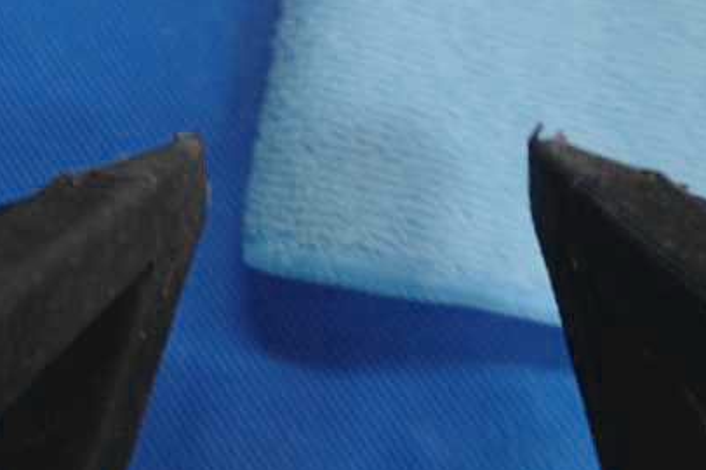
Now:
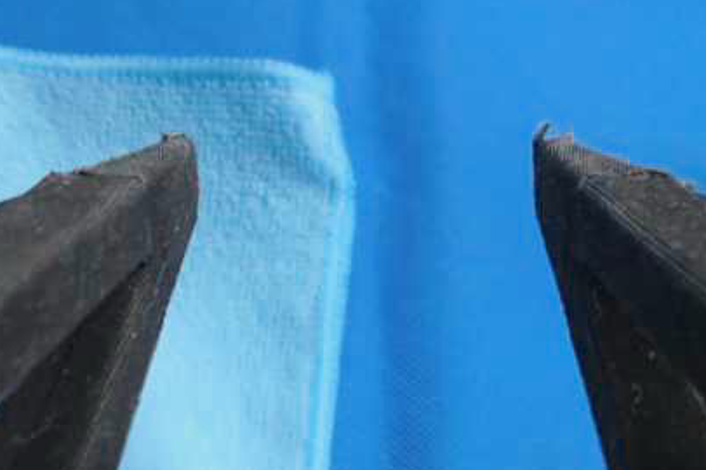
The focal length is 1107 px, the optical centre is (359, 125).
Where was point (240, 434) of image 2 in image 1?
out of view
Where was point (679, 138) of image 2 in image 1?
out of view
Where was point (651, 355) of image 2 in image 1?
on the gripper
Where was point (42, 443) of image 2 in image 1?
on the gripper
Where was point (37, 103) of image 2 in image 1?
out of view
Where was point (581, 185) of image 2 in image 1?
on the gripper
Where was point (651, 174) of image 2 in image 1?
on the gripper
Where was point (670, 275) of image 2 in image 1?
on the gripper
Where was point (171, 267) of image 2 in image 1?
on the gripper
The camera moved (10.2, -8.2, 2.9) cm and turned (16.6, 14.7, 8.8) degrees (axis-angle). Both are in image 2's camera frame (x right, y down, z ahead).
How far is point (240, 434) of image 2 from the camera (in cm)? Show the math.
Match in image 1: out of view, so can't triangulate
Depth by eye: about 23.4 cm
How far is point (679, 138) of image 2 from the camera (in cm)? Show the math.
Match in image 1: out of view, so can't triangulate
Depth by eye: about 29.5 cm
